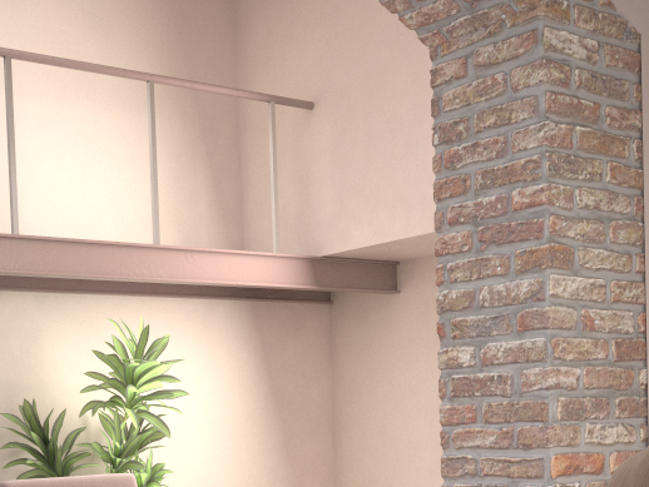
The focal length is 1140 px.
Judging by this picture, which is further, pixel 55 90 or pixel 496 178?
pixel 55 90

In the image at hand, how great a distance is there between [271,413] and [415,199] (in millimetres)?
1988

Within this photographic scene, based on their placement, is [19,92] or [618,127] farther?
[19,92]

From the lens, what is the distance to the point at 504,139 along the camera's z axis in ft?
10.3

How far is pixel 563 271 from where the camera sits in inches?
120

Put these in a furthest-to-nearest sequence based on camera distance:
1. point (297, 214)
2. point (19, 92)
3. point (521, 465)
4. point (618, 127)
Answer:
point (297, 214) > point (19, 92) > point (618, 127) > point (521, 465)

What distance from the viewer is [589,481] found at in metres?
3.01

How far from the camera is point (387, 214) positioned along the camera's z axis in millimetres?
6894

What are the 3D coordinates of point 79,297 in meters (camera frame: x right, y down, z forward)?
(-1.51, 0.33, 7.01)

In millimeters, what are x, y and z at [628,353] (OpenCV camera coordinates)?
(830, 305, 3166)

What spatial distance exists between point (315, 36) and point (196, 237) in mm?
1477

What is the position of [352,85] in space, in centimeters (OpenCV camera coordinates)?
(16, -93, 722)

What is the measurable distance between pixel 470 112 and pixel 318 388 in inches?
200

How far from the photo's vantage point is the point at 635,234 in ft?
10.6

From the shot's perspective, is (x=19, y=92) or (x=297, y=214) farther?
(x=297, y=214)

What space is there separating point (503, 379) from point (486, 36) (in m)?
0.91

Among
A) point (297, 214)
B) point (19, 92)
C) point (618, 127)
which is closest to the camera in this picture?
point (618, 127)

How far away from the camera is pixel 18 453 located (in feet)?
21.6

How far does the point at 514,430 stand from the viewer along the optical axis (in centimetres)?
302

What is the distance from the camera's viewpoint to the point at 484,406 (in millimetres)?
3100

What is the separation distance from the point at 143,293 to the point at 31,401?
103 cm

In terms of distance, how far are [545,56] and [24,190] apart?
458 centimetres

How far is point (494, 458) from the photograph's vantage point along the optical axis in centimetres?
306
